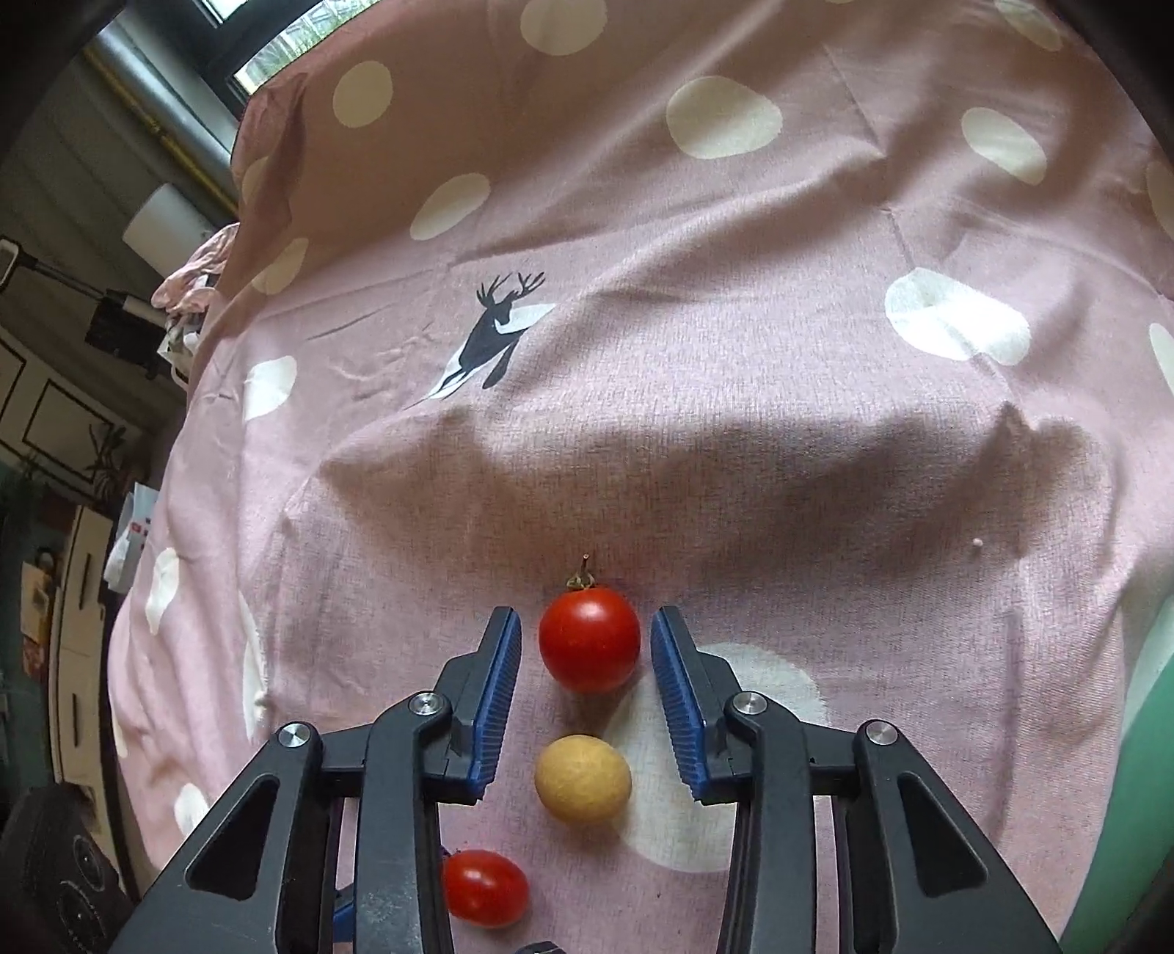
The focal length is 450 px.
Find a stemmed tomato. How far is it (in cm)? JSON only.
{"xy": [589, 641], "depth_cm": 11.0}
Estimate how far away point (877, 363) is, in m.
0.115
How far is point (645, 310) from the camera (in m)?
0.147
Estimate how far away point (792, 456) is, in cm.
10.6
